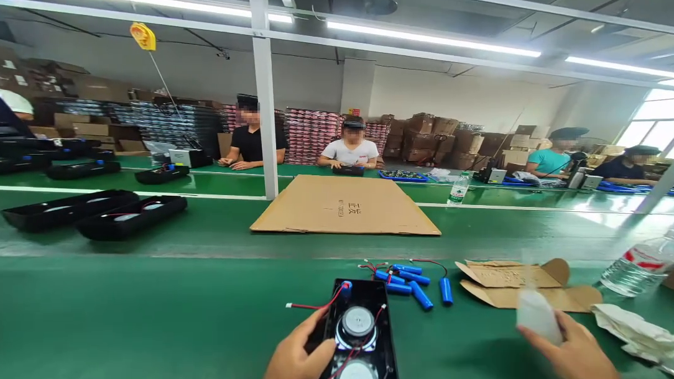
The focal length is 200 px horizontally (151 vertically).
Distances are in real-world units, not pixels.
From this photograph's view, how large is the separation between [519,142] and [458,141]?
237.3 cm

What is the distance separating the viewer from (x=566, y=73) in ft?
2.342

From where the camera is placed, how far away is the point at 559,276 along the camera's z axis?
0.446 metres

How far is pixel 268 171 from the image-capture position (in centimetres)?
82.9

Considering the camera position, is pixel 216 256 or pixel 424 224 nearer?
pixel 216 256

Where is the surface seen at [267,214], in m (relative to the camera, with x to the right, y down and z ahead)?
(-0.237, 0.113, 0.742)

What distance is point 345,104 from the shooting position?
221.61 inches

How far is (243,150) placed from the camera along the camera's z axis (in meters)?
1.765

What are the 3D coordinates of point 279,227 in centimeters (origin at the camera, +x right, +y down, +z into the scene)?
(-17.6, 15.6, 66.6)

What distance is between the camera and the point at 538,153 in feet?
5.650

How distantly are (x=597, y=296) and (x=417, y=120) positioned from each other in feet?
17.999

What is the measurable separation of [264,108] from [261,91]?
0.072 m

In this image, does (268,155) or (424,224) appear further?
(268,155)

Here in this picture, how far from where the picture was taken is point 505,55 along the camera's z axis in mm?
794

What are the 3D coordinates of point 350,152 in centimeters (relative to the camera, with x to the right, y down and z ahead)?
(11.4, -39.1, 151.5)

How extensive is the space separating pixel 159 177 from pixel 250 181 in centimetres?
44.0

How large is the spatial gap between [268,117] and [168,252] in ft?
1.982

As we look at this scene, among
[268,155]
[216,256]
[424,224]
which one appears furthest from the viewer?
[268,155]

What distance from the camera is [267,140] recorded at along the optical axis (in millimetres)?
765

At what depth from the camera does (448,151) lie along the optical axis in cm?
495.9

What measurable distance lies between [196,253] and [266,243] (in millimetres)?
164

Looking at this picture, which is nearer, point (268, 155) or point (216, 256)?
point (216, 256)

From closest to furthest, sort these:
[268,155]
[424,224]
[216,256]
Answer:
1. [216,256]
2. [424,224]
3. [268,155]
